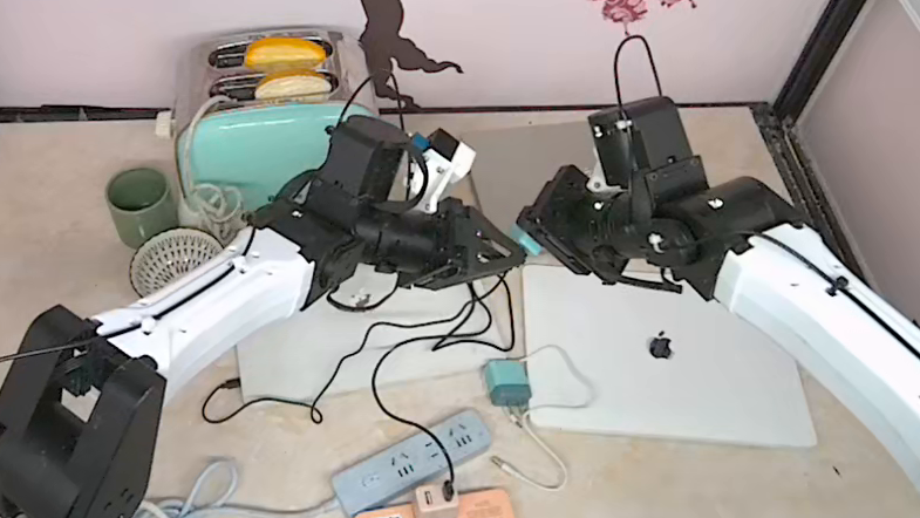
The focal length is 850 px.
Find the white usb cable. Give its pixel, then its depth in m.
(523, 411), 0.930 m
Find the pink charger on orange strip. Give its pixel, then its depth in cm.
(430, 508), 80.6 cm
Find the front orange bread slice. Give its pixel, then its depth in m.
(279, 86), 1.000 m
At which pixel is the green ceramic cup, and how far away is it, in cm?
(141, 204), 105.6 cm
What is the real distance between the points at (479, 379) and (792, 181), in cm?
56.5
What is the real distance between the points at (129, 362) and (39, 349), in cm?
5.7
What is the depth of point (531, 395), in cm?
93.5
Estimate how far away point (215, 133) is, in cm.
97.3
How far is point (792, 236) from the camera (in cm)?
56.0
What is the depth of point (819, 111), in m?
1.224
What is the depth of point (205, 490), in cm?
87.0
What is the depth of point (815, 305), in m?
0.520
